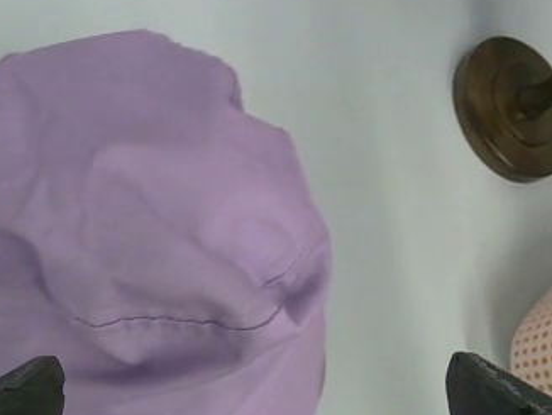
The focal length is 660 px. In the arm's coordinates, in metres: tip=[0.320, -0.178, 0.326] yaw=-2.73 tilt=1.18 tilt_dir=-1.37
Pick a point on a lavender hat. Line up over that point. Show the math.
Lavender hat: pixel (105, 278)
Spot straight below the gripper: (127, 392)
Gap right in the image ≈ -0.016 m
Gap up in the image ≈ 0.033 m
Image right, in the arm's axes = (cos(yaw), sin(yaw)) = (cos(-2.73), sin(-2.73)) = (-0.916, -0.400)
Image up, in the arm's axes = (-sin(yaw), cos(yaw)) = (0.400, -0.916)
Move = gap right · image right + gap up · image up = -0.016 · (-0.916, -0.400) + 0.033 · (0.400, -0.916) = (0.028, -0.024) m
Target = tip + move = (0.320, -0.178) + (0.028, -0.024) = (0.348, -0.202) m
Distance to move = √(0.028² + (-0.024)²) = 0.037 m
Lined up before moving (within 0.02 m)? 0.037 ≥ 0.02, so no
